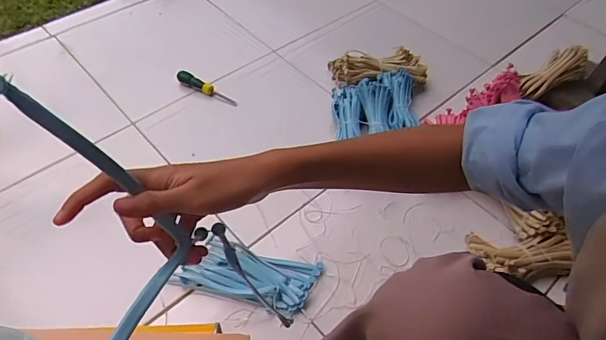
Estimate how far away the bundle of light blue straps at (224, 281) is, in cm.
71.8
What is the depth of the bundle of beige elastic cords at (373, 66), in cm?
101.7
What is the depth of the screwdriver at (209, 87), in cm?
98.7
